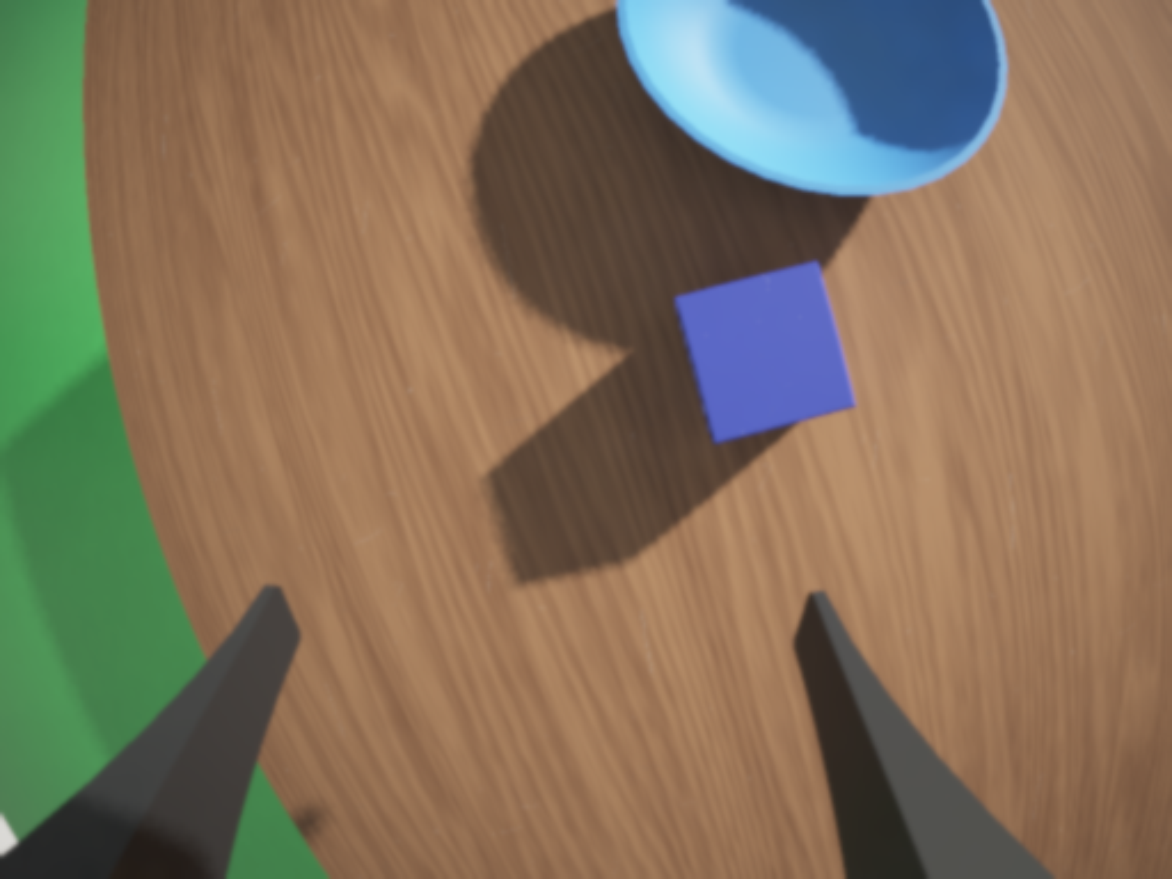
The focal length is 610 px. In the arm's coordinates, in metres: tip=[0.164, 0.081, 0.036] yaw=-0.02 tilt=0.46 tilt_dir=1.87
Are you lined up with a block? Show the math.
Block: at (765, 353)
Where the gripper would land: (616, 494)
Error right in the picture ≈ 0.049 m
Error up in the picture ≈ 0.052 m
Picture right, in the arm's axes = (cos(yaw), sin(yaw)) = (cos(-0.02), sin(-0.02)) = (1.000, -0.020)
Picture up, in the arm's axes = (-sin(yaw), cos(yaw)) = (0.020, 1.000)
Move = error right * picture right + error up * picture up = 0.049 * (1.000, -0.020) + 0.052 * (0.020, 1.000) = (0.050, 0.051) m
Goal = tip + move = (0.164, 0.081) + (0.050, 0.051) = (0.214, 0.132) m
Distance to move = sqrt(0.050^2 + 0.051^2) = 0.071 m
Lined up (within 0.02 m)? 0.071 >= 0.02, so no
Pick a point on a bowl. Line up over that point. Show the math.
Bowl: at (825, 83)
Where the gripper would land: (616, 494)
Error right in the picture ≈ 0.083 m
Error up in the picture ≈ 0.162 m
Picture right, in the arm's axes = (cos(yaw), sin(yaw)) = (cos(-0.02), sin(-0.02)) = (1.000, -0.020)
Picture up, in the arm's axes = (-sin(yaw), cos(yaw)) = (0.020, 1.000)
Move = error right * picture right + error up * picture up = 0.083 * (1.000, -0.020) + 0.162 * (0.020, 1.000) = (0.086, 0.160) m
Goal = tip + move = (0.164, 0.081) + (0.086, 0.160) = (0.250, 0.241) m
Distance to move = sqrt(0.086^2 + 0.160^2) = 0.182 m
Lined up to begin with (within 0.02 m)? 0.182 >= 0.02, so no
